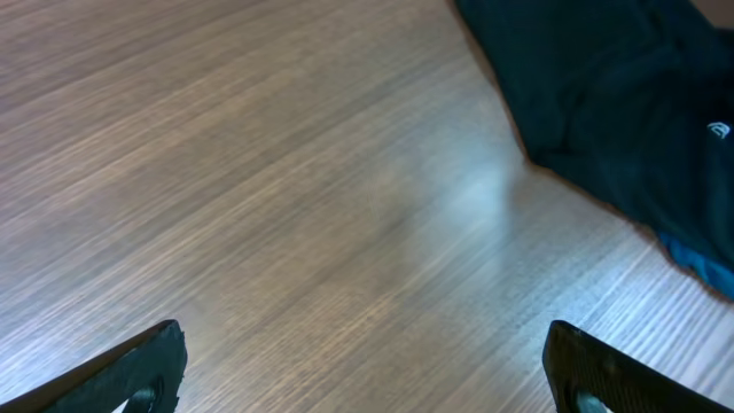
Depth-wise, of pixel (x=638, y=192) and pixel (x=196, y=182), the nearer is pixel (x=196, y=182).
From the look of it, pixel (x=296, y=202) is 0.300 m from the camera.
The camera is separated from pixel (x=307, y=121) by 0.317 m.
